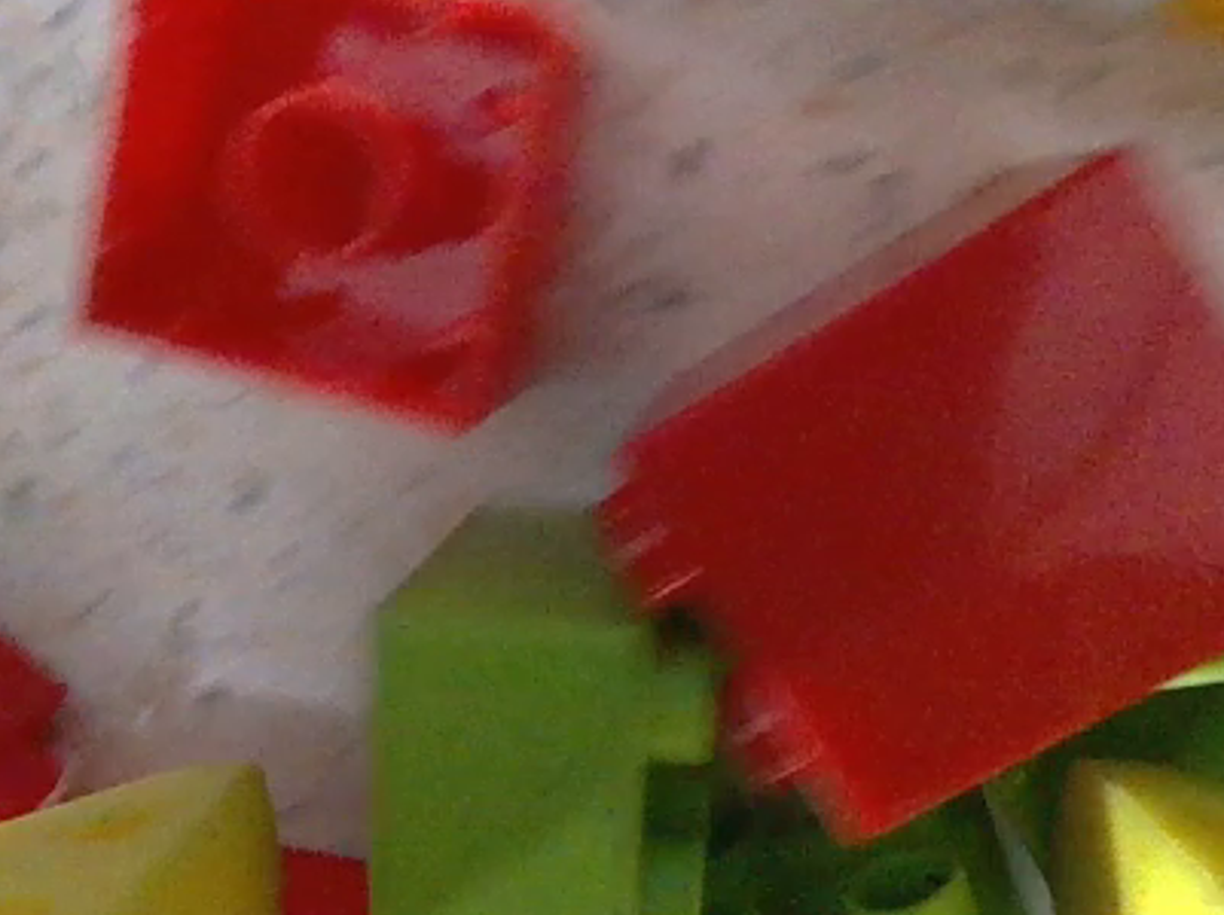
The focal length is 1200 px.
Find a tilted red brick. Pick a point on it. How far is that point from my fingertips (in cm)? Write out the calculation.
Where the fingertips would meet: pixel (663, 824), depth ≈ 9.3 cm
Tilted red brick: pixel (978, 523), depth ≈ 7.7 cm
Ahead = object depth - fingertip depth = 7.7 - 9.3 = -1.6 cm
Right of the fingertips ≈ 2.0 cm
Down from the fingertips ≈ -2.5 cm
Total distance = √(ahead² + right² + down²) = √((-1.6)² + 2.0² + (-2.5)²) = 3.6 cm
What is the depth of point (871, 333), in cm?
7.6
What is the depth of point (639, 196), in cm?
10.7
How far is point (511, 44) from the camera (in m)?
0.09
